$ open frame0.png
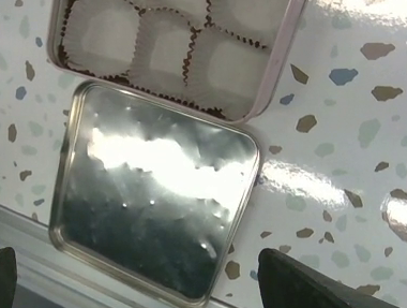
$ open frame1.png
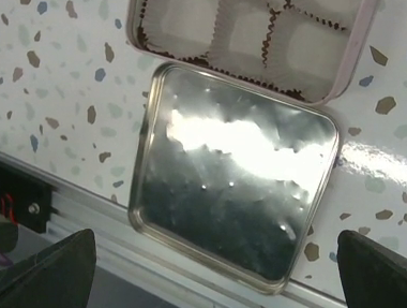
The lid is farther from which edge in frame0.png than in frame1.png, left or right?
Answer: Right.
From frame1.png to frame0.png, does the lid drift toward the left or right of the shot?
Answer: Left.
